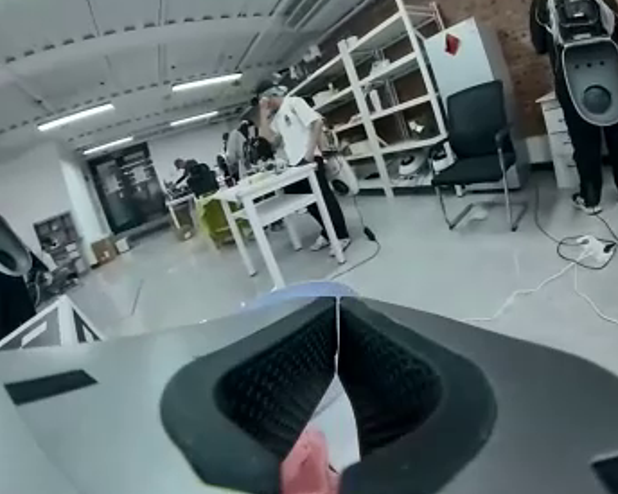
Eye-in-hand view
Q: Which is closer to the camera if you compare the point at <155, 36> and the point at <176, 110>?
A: The point at <155, 36>
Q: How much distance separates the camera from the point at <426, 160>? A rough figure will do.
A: 2.6m
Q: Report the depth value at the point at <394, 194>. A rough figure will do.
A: 3.0m
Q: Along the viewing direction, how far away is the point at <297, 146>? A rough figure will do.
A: 1.9m
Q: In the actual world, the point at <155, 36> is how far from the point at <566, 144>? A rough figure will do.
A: 4.1m
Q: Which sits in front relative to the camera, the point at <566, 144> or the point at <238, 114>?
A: The point at <566, 144>
